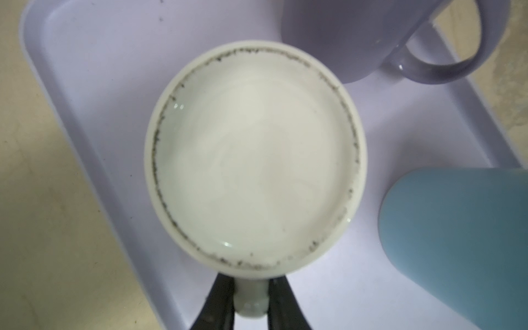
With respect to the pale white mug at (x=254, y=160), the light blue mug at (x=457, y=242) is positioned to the right in the frame.
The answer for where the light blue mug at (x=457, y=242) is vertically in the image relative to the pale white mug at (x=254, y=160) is down.
